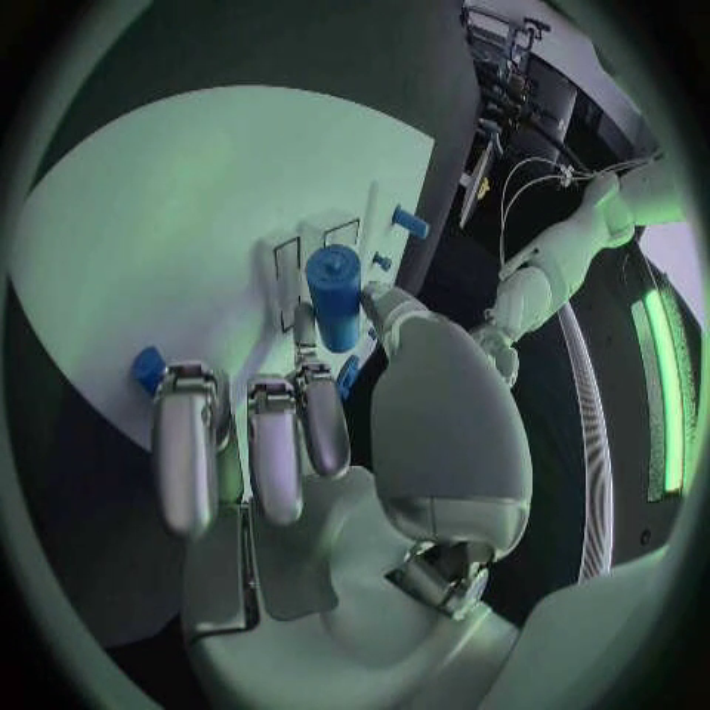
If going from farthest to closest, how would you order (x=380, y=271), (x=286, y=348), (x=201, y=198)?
(x=380, y=271)
(x=286, y=348)
(x=201, y=198)

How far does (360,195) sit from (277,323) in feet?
0.364

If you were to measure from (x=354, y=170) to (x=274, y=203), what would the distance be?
0.243ft

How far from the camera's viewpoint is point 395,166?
16.9cm

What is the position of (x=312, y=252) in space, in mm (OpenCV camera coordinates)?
(-24, -52, 119)

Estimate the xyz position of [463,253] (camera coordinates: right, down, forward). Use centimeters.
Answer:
(117.6, -83.9, 175.7)

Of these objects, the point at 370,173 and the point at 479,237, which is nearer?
the point at 370,173

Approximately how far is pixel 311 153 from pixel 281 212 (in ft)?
0.114

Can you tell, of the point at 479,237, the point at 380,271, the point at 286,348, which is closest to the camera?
the point at 286,348

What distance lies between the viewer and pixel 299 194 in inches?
4.09

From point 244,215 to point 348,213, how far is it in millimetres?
93

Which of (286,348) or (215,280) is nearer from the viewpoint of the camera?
(215,280)

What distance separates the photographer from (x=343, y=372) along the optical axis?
1.111 feet

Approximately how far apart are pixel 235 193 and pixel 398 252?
27.3 centimetres

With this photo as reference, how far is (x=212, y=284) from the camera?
8.6 cm

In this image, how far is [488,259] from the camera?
5.831ft

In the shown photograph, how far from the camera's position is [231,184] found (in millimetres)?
69

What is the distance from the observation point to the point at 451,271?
1.669 metres

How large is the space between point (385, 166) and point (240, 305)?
163 millimetres

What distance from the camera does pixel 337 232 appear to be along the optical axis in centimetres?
12.3

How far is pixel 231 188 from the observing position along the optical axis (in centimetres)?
7.0

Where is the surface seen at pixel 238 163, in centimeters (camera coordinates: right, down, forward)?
(-5.1, -7.0, 6.6)

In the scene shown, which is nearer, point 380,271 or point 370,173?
point 370,173
